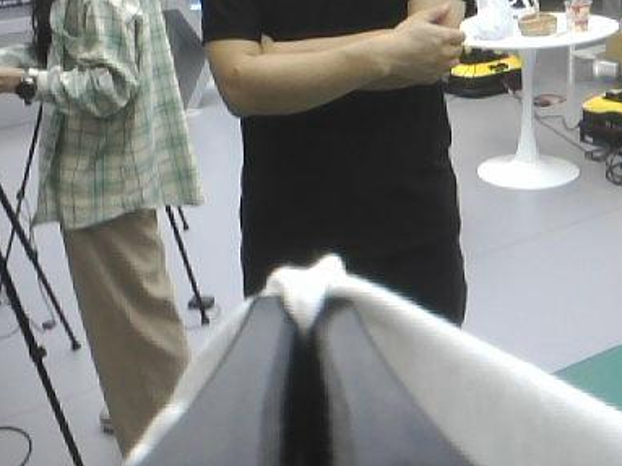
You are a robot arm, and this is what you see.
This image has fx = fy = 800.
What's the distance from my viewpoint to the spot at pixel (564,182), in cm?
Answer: 392.1 cm
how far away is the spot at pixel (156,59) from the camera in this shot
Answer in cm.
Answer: 166.6 cm
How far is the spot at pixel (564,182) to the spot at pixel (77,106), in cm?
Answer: 290.3 cm
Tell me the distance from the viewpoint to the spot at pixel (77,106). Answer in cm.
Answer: 156.0 cm
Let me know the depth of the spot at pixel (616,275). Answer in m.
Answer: 3.096 m
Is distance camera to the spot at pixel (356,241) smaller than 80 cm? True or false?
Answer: false
